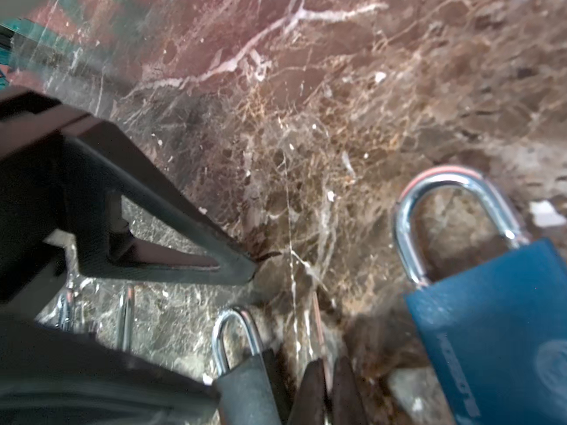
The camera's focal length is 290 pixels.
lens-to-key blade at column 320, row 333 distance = 4.2 inches
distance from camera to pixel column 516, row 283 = 2.3 inches
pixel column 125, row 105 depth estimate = 10.0 inches
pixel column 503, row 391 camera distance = 2.3 inches
